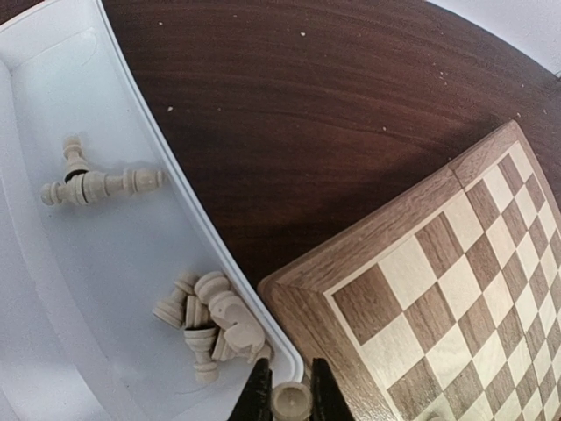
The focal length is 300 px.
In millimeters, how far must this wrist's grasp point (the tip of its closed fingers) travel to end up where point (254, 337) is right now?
30

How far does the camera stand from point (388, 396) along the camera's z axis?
0.130 meters

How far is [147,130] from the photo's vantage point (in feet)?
0.500

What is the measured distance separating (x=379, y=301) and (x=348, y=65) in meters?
0.175

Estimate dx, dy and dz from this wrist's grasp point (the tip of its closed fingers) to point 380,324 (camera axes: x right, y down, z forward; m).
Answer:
(0.046, 0.001, 0.045)

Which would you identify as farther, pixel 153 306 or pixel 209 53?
pixel 209 53

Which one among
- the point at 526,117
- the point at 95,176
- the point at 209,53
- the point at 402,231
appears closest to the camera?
the point at 95,176

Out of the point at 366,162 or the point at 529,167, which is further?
the point at 529,167

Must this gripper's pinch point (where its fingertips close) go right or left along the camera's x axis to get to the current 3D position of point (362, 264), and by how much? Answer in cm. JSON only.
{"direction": "right", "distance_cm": 3.6}

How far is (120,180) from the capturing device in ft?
0.438

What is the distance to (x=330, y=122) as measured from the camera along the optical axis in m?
0.189

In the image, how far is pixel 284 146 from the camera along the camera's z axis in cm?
17.5

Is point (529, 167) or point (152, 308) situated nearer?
point (152, 308)

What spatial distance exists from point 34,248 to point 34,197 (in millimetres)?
29

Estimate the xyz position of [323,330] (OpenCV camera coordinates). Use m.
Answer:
(0.016, 0.052, 0.130)

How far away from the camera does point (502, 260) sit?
6.74 inches

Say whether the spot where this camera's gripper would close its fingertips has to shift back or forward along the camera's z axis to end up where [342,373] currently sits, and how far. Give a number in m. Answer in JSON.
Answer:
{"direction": "forward", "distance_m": 0.035}

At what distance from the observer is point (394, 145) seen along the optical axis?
0.650 feet

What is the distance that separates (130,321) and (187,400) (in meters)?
0.049

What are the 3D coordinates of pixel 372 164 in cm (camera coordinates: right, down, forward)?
(5.6, -3.6, 18.9)

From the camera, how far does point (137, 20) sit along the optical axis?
17.2cm

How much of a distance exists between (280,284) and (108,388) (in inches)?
4.17

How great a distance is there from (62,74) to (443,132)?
0.967ft

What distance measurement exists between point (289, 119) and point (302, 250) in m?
0.083

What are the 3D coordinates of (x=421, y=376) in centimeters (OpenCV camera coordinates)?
(7.4, 8.7, 13.7)

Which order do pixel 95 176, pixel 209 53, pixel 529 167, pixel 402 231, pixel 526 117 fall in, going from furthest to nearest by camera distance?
pixel 526 117, pixel 529 167, pixel 209 53, pixel 402 231, pixel 95 176

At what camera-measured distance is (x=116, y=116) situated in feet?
0.489
